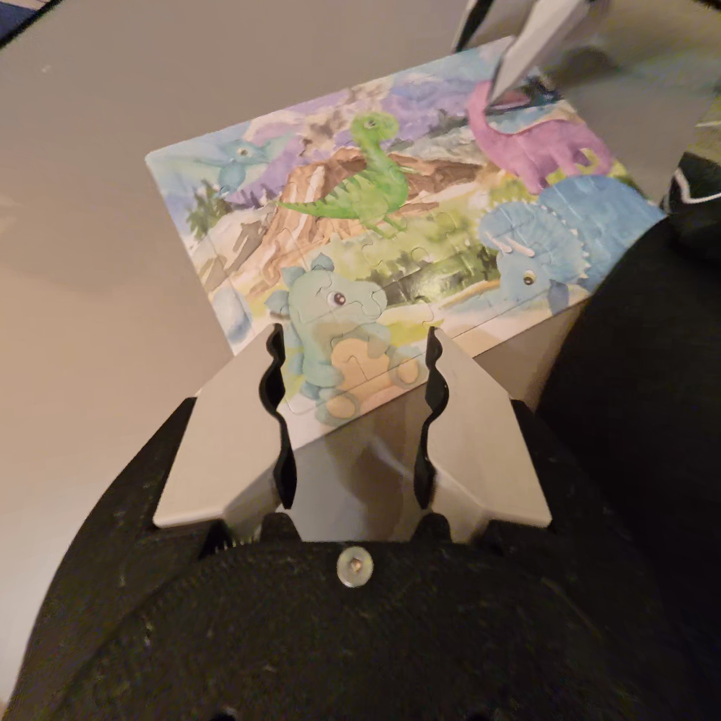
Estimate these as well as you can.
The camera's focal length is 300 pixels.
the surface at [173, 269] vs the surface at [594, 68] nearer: The surface at [173, 269].
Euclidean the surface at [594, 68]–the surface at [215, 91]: 29.7cm.
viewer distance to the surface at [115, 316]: 17.2cm.
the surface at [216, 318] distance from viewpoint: 17.5cm.
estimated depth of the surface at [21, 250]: 17.7cm.
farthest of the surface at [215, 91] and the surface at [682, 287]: The surface at [215, 91].
